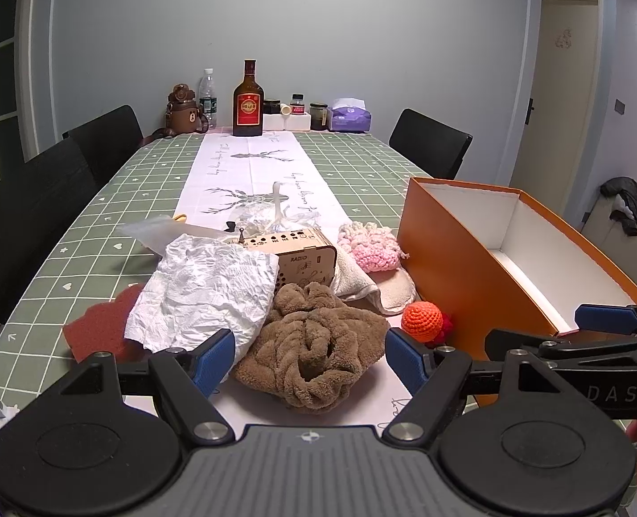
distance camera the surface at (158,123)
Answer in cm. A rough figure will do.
roughly 105cm
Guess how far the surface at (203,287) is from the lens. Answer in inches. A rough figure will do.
roughly 11in
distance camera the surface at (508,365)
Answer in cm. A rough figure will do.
roughly 8cm
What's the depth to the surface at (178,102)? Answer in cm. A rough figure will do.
roughly 95cm
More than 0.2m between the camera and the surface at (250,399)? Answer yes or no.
yes
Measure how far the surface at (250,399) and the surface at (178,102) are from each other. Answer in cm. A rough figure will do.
roughly 103cm
